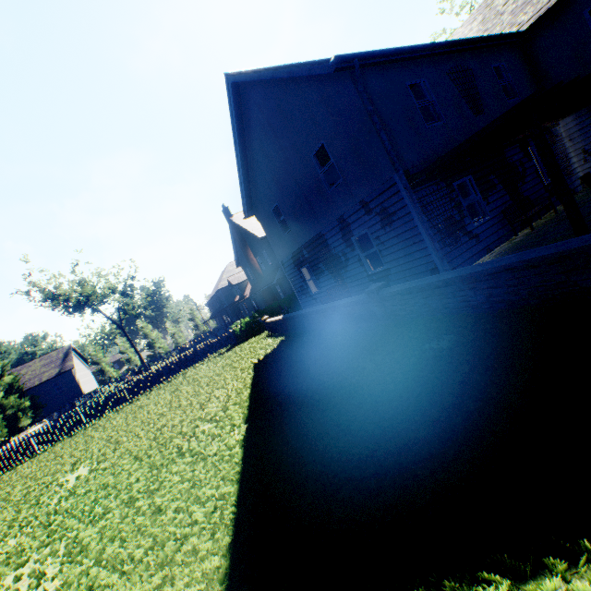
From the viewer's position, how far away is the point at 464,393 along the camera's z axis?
11.3 feet

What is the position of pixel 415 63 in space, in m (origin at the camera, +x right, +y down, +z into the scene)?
(3.92, -7.61, 9.68)

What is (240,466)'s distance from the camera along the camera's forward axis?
427 cm

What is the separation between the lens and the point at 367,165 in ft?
30.5

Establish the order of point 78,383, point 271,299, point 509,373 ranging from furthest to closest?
point 78,383 → point 271,299 → point 509,373

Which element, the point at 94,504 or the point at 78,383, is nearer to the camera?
the point at 94,504

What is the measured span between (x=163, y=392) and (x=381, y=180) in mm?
14045

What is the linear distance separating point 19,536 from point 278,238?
46.4 feet

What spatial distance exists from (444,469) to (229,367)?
36.9 ft

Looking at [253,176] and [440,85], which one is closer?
[440,85]

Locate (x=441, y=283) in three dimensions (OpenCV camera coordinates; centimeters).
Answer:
(290, -25, 585)

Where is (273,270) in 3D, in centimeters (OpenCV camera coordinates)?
(-206, -241, 2805)

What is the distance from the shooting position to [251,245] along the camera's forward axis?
30125 mm

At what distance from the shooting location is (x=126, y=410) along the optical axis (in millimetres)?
15531

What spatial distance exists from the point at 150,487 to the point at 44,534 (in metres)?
2.53

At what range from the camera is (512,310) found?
4820 mm

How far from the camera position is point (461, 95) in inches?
408

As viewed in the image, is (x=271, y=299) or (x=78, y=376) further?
(x=78, y=376)

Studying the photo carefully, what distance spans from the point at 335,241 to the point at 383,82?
18.1 feet

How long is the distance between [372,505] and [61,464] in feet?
41.9

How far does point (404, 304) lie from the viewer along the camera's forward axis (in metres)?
6.98

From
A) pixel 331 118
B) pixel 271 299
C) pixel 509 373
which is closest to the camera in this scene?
pixel 509 373

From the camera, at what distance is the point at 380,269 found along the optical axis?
35.6 feet
